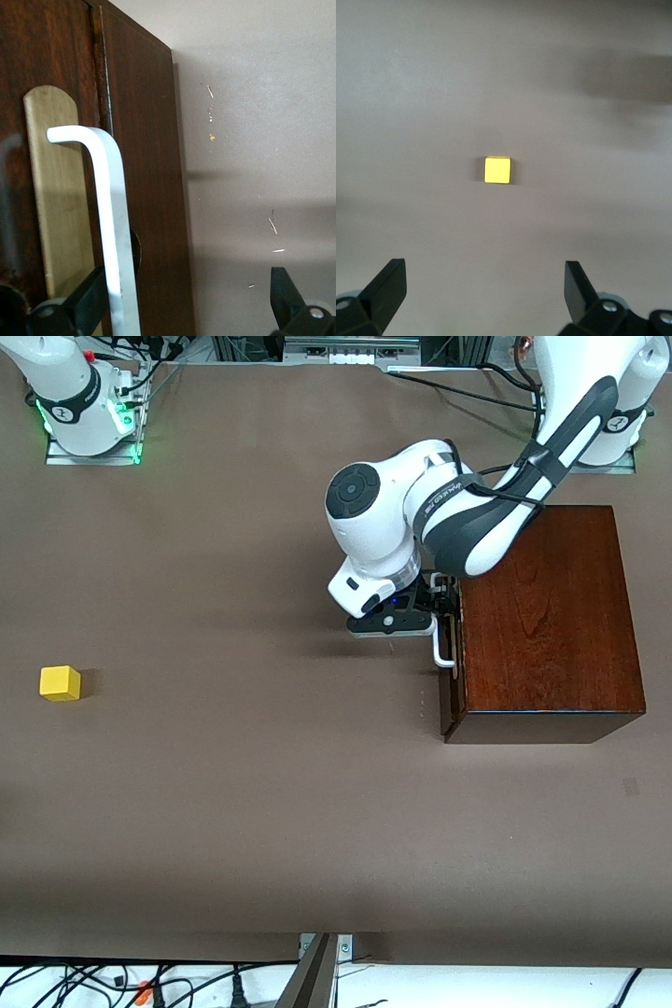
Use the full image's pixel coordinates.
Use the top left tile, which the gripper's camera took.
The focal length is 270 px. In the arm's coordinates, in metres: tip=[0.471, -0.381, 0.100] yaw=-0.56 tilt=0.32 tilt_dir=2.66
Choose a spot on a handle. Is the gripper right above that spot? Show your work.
Handle: at (112, 225)
Where the gripper would land: (233, 221)
Error right in the picture ≈ -0.018 m
Error up in the picture ≈ 0.043 m
Picture right, in the arm's axes = (cos(yaw), sin(yaw)) = (cos(-0.56), sin(-0.56)) = (0.847, -0.531)
Picture up, in the arm's axes = (-sin(yaw), cos(yaw)) = (0.531, 0.847)
Move = error right · picture right + error up · picture up = -0.018 · (0.847, -0.531) + 0.043 · (0.531, 0.847) = (0.008, 0.046) m
Goal = tip + move = (0.471, -0.381) + (0.008, 0.046) = (0.479, -0.335) m
Length of the move = √(0.008² + 0.046²) = 0.047 m
Lined up (within 0.02 m)? 0.047 ≥ 0.02, so no
